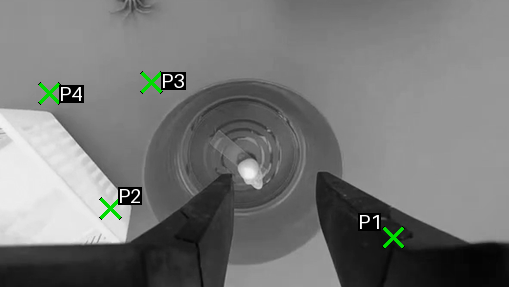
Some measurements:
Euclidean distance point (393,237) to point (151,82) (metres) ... 0.170
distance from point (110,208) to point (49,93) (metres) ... 0.088
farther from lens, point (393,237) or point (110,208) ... point (110,208)
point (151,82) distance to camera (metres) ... 0.186
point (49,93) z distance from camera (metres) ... 0.182
